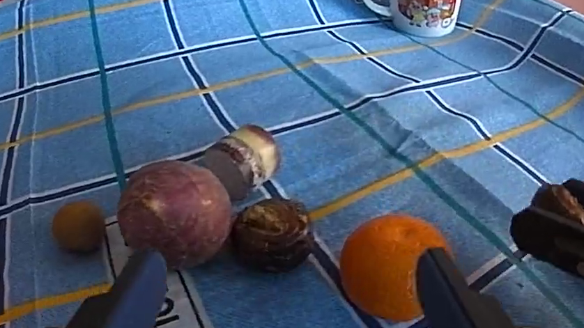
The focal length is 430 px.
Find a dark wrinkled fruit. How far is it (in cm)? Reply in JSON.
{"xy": [274, 235], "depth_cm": 18.0}
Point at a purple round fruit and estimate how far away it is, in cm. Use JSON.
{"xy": [174, 212], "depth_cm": 16.1}
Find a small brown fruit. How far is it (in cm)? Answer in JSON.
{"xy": [79, 226], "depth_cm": 18.3}
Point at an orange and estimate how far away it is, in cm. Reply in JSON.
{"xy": [389, 267], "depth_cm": 15.2}
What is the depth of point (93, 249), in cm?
19.2
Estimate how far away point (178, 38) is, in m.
0.392
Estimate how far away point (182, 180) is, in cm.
16.9
